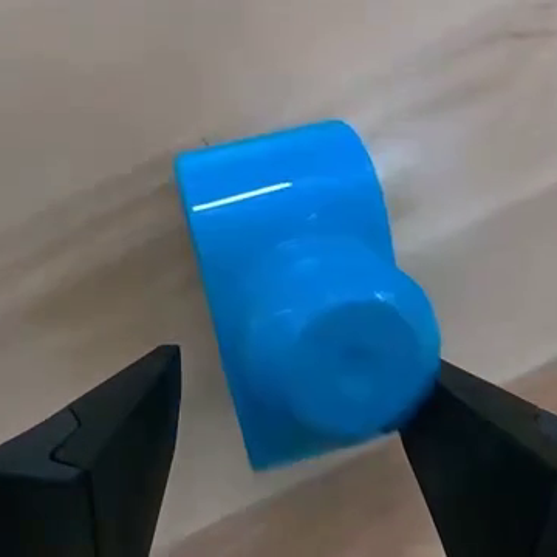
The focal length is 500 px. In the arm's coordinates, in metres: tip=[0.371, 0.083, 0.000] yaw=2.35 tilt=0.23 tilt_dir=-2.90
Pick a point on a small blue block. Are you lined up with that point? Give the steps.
Small blue block: pixel (290, 263)
Where the gripper would land: (292, 370)
Error right in the picture ~ -0.006 m
Error up in the picture ~ 0.027 m
Picture right, in the arm's axes = (cos(yaw), sin(yaw)) = (cos(2.35), sin(2.35)) = (-0.703, 0.711)
Picture up, in the arm's axes = (-sin(yaw), cos(yaw)) = (-0.711, -0.703)
Move = error right * picture right + error up * picture up = -0.006 * (-0.703, 0.711) + 0.027 * (-0.711, -0.703) = (-0.015, -0.023) m
Target = tip + move = (0.371, 0.083) + (-0.015, -0.023) = (0.356, 0.060) m
Distance to move = sqrt((-0.015)**2 + (-0.023)**2) = 0.027 m
Lined up (within 0.02 m)? 0.027 >= 0.02, so no
